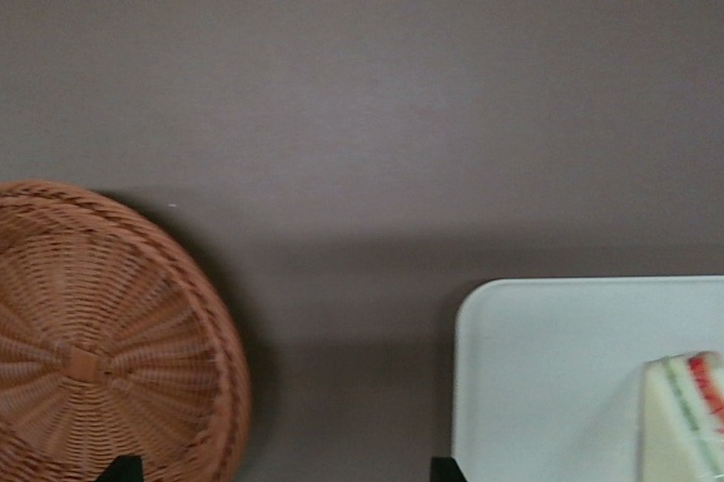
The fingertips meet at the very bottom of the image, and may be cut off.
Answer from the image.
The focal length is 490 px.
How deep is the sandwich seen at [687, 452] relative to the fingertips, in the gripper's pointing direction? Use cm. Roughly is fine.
It's 18 centimetres.
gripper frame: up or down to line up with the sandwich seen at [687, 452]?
You'd move down.
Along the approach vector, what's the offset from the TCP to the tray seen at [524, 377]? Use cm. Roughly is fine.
It's 21 centimetres.
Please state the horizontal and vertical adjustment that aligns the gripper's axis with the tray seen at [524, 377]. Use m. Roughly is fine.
The gripper should go 0.17 metres to the right and 0.04 metres down.
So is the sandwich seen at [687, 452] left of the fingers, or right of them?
Right, as far as I can tell.
